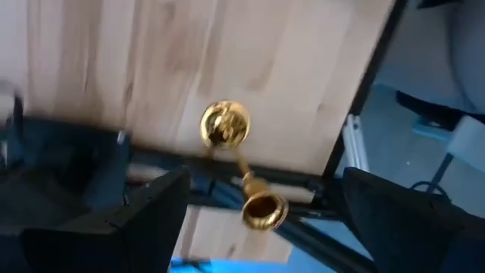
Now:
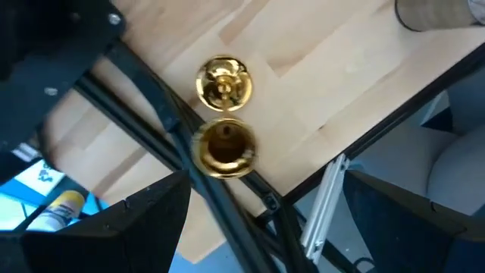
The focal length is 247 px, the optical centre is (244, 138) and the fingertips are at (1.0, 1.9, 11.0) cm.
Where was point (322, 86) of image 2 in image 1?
[300, 76]
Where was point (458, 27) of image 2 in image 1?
out of view
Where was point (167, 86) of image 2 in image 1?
[185, 158]
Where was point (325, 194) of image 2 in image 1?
[353, 152]
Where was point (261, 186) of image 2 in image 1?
[300, 179]
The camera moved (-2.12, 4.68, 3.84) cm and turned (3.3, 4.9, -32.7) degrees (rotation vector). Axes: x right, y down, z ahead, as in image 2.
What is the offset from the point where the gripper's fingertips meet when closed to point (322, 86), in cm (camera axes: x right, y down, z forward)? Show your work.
Match in image 1: (300, 76)
Lens distortion: small
Without the rotation = (300, 76) rotated by (-3.3, -4.9, 32.7) degrees = (299, 124)
Parallax in y = 124 - 86 = 38 px
Pixels from centre = 124 - 138 = -14 px
Depth = (focal length · move down - pixels from centre · move ahead) / parallax = (247 · 4.68 - (-14) · 3.84) / 38 = (1155.96 - (-53.76)) / 38 = 1209.72 / 38 = 31.8 cm
Right of the camera ≈ 10.2 cm
Down from the camera ≈ -6.8 cm
Offset = (right, down, depth) - fingertips = (10.2, -6.8, 31.8) - (1.0, 1.9, 11.0) = (9.2, -8.7, 20.8) cm
Would closing now pinch that exact spot? no
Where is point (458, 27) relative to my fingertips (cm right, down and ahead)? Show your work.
Match in image 1: out of view, so can't triangulate
Estimated depth ≈ 23.4 cm
Right of the camera ≈ 20.7 cm
Down from the camera ≈ -10.7 cm
Offset = (right, down, depth) - fingertips = (20.7, -10.7, 23.4) - (1.0, 1.9, 11.0) = (19.7, -12.6, 12.4) cm
Would closing now pinch that exact spot? no
